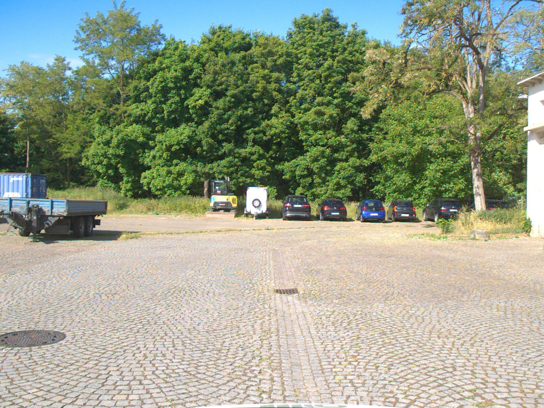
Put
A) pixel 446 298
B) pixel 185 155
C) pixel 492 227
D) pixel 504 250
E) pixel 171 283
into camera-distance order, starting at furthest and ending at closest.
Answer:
pixel 185 155, pixel 492 227, pixel 504 250, pixel 171 283, pixel 446 298

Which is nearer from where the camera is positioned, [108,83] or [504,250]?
[504,250]

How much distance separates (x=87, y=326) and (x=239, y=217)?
32.4m

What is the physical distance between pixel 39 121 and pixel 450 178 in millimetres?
38178

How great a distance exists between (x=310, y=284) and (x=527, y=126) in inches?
530

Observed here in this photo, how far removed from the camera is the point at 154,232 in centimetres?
2529

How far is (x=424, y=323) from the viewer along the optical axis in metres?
7.02

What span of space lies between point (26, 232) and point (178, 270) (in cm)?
904

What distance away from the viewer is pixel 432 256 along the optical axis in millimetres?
14471

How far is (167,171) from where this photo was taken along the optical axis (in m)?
47.7

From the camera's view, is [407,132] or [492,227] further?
[407,132]

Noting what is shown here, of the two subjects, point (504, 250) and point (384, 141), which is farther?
point (384, 141)

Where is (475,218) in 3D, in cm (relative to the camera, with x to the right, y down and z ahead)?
(882, 57, 2374)

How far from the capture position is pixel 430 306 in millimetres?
8117

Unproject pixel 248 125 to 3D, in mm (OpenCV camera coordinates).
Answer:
(-2169, -6671, 49301)

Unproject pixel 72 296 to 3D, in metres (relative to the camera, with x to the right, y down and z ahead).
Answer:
(-3.18, 1.40, 8.77)

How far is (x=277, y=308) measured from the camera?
8.48 meters

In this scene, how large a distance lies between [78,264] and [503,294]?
945cm

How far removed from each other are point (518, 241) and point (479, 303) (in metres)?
11.7

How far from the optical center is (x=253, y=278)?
37.0 ft

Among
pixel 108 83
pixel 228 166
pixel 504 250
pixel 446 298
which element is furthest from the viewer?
pixel 108 83

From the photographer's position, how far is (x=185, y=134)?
47.4 meters

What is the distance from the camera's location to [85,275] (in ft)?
36.4
